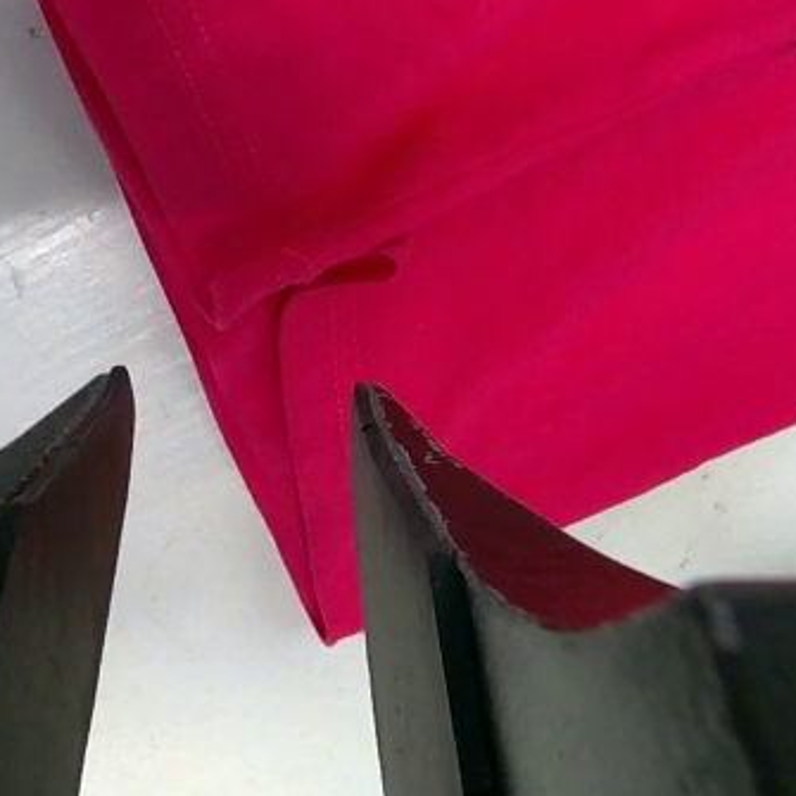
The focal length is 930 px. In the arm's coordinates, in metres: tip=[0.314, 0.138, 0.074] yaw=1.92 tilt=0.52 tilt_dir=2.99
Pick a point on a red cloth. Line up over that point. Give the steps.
Red cloth: pixel (569, 93)
Where the gripper would land: (180, 264)
Error right in the picture ≈ 0.091 m
Error up in the picture ≈ 0.032 m
Picture right, in the arm's axes = (cos(yaw), sin(yaw)) = (cos(1.92), sin(1.92)) = (-0.342, 0.940)
Picture up, in the arm's axes = (-sin(yaw), cos(yaw)) = (-0.940, -0.342)
Move = error right × picture right + error up × picture up = 0.091 × (-0.342, 0.940) + 0.032 × (-0.940, -0.342) = (-0.061, 0.075) m
New position = tip + move = (0.314, 0.138) + (-0.061, 0.075) = (0.253, 0.213) m
Distance to move = √((-0.061)² + 0.075²) = 0.097 m
Lined up already (within 0.02 m)? 0.097 ≥ 0.02, so no
